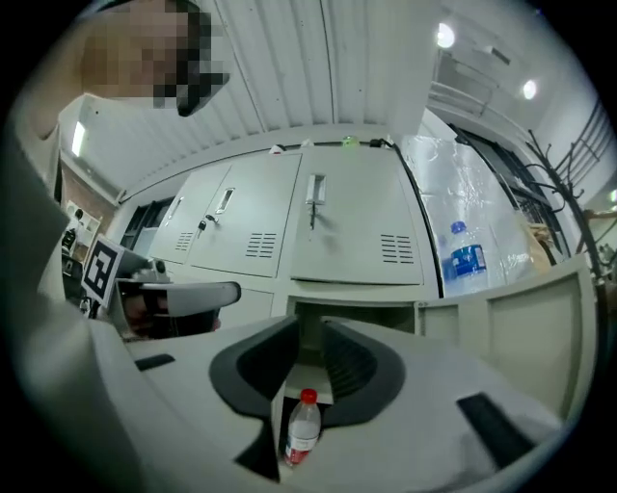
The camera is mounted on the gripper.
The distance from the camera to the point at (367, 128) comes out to one hundred seven centimetres.
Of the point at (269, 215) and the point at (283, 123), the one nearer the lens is the point at (269, 215).
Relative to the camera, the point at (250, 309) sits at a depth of twenty-six centimetres.
